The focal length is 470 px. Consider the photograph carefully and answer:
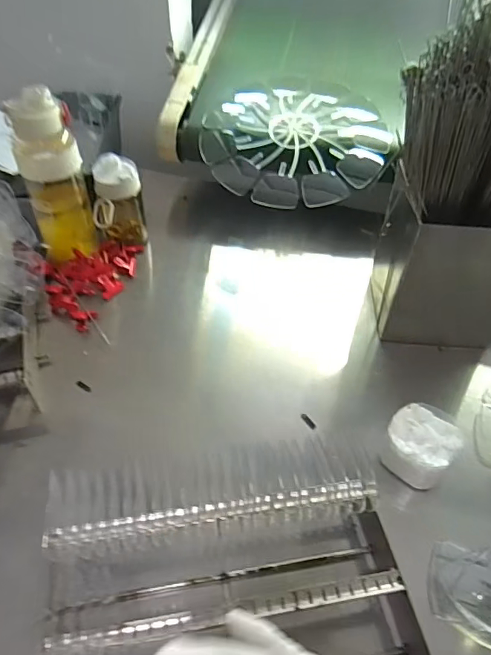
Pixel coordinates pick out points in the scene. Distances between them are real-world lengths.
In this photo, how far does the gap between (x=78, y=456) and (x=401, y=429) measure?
0.56 meters

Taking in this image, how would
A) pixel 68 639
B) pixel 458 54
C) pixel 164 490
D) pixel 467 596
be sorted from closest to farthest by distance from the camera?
1. pixel 68 639
2. pixel 458 54
3. pixel 467 596
4. pixel 164 490

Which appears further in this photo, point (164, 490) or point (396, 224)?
point (164, 490)

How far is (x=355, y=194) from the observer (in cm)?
74.4

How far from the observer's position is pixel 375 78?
955mm

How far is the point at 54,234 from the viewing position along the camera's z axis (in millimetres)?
748

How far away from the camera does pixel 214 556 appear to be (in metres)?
0.51

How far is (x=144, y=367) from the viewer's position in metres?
1.00

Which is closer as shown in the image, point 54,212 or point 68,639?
point 68,639

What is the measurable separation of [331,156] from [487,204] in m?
0.29

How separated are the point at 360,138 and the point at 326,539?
0.62 meters

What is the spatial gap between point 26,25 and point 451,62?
74.8 centimetres

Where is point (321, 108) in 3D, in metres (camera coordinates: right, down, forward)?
(0.136, -0.391, 0.839)

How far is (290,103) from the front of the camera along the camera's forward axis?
84.3 centimetres

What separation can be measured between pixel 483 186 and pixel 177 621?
0.56 m

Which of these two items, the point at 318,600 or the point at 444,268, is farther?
the point at 444,268

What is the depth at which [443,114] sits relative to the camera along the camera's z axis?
1.617ft

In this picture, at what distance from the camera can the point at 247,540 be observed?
52.5cm

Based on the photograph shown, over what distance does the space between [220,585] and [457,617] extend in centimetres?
22.4

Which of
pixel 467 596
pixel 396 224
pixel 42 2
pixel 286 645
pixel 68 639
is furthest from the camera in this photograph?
pixel 42 2

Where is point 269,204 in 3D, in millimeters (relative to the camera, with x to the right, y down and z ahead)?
(39, -199, 761)

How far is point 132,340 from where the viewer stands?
95.7 cm

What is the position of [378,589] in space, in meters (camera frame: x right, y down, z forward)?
(0.116, 0.227, 0.408)
